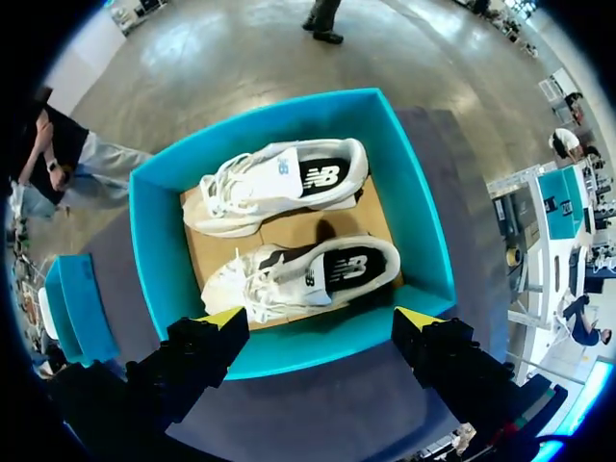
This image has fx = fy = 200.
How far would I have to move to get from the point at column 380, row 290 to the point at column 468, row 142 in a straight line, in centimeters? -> 43.3 cm
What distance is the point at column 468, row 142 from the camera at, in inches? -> 14.8 in
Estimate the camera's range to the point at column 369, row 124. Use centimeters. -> 26.7 cm
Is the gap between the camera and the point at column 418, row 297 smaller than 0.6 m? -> Yes
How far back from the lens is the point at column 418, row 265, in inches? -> 10.6 in
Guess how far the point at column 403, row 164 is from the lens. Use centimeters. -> 22.8 cm
